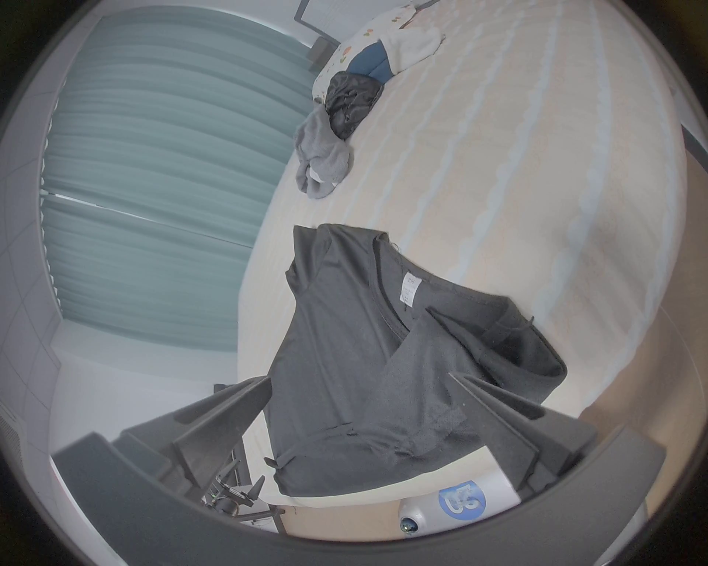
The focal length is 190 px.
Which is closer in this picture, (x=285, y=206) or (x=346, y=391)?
(x=346, y=391)

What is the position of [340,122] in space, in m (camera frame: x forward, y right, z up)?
(0.384, -0.032, 0.396)

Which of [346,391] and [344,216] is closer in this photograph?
[346,391]

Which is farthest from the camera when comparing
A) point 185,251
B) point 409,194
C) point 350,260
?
point 185,251

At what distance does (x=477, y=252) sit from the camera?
149 millimetres

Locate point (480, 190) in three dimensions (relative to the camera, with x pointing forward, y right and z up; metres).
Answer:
(0.151, 0.122, 0.089)

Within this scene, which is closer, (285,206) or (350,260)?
(350,260)

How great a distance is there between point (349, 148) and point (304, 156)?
111 mm

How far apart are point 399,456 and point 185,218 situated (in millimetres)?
1961

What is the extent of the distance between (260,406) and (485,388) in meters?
0.10

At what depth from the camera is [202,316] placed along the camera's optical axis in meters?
1.82

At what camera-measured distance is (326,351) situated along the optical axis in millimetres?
290

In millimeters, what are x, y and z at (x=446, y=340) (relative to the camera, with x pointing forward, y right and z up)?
(147, 78, -48)

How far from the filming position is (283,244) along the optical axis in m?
0.63

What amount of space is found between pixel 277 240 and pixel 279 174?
100.0cm

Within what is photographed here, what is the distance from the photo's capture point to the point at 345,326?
264 millimetres

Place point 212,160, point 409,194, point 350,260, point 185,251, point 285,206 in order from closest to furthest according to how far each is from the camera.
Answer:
point 409,194 < point 350,260 < point 285,206 < point 212,160 < point 185,251

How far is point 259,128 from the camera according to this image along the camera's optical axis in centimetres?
109.6

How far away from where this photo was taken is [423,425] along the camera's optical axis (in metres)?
0.14

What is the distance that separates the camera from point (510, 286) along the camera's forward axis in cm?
12.2

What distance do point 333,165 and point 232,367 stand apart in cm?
270.6

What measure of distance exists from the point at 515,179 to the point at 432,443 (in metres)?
0.24

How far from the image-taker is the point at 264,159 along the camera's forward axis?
1.25 metres
